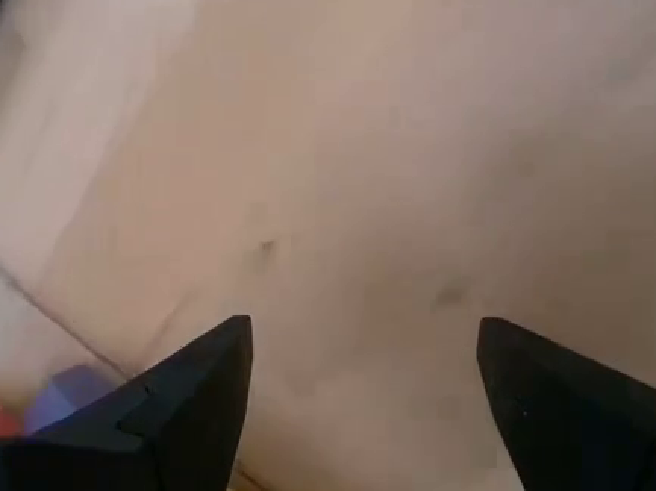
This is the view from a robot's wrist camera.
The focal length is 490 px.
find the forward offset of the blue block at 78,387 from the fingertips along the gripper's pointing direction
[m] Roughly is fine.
0.03 m
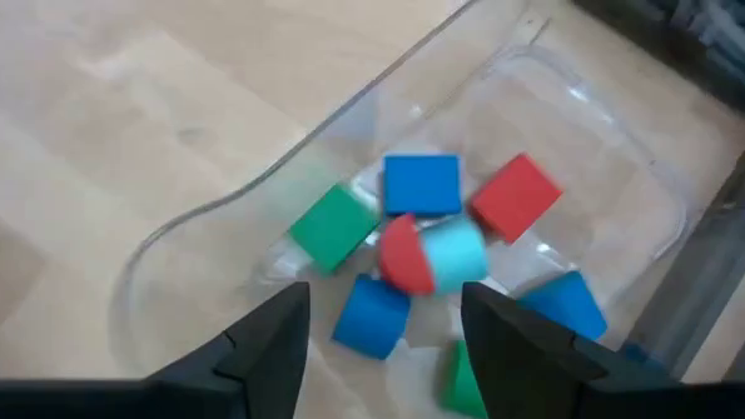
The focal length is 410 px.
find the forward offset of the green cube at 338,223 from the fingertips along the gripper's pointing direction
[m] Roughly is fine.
0.09 m
